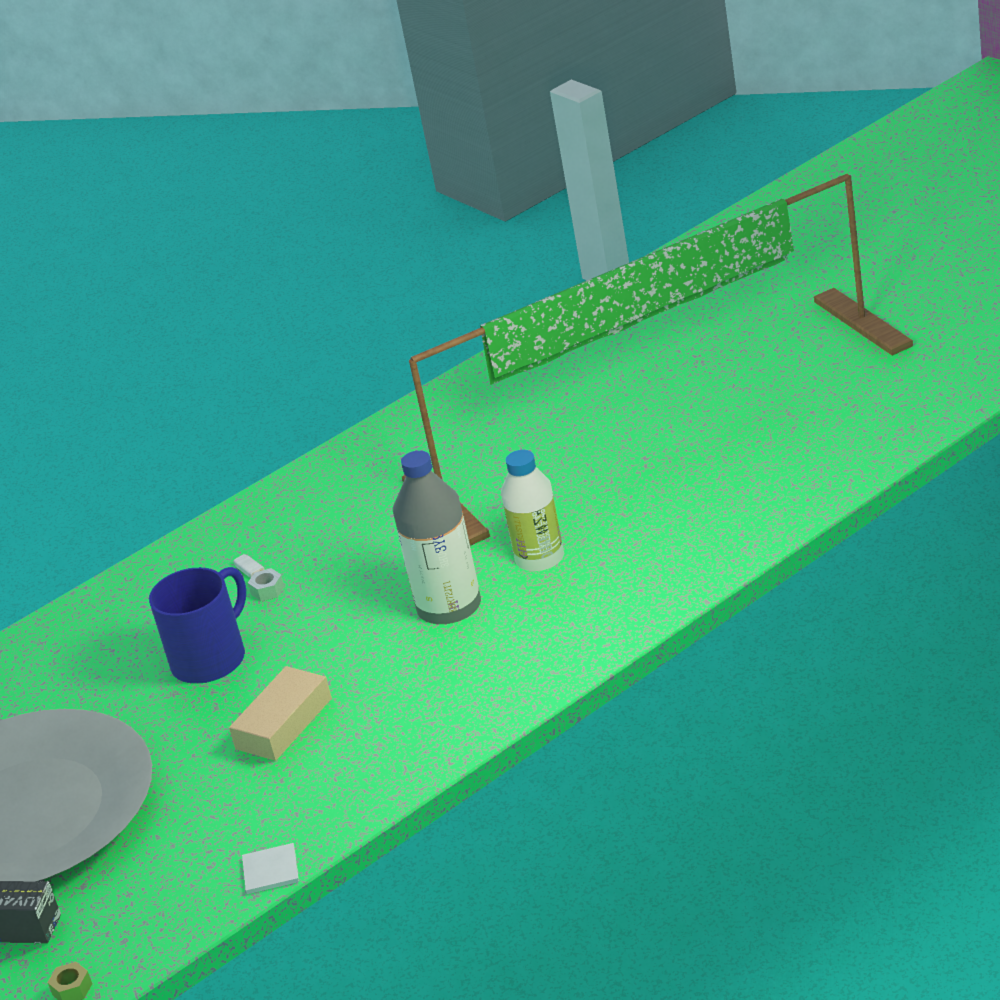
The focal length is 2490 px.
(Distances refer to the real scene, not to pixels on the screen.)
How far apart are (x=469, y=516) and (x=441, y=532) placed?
19.7 centimetres

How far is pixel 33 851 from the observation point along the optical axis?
2402 mm

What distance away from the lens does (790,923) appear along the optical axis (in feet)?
9.954

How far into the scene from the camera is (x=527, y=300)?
4361 mm

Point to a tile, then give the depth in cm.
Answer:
[270,868], 232.3 cm

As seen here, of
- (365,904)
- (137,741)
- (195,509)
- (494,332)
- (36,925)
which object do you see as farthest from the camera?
(195,509)

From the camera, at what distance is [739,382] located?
287.1 centimetres

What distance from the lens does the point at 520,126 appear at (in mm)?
4542

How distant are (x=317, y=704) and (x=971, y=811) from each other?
102.3cm

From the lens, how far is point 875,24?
470.8cm

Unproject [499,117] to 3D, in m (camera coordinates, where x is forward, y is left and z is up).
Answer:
(4.502, 0.001, 0.692)

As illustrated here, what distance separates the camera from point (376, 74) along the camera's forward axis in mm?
5050

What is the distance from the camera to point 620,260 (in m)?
4.318

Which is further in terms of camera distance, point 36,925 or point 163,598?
point 163,598

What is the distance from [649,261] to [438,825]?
36.26 inches

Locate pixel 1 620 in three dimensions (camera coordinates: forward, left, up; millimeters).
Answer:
(3839, 769, -186)

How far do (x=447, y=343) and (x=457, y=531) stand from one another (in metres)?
0.231
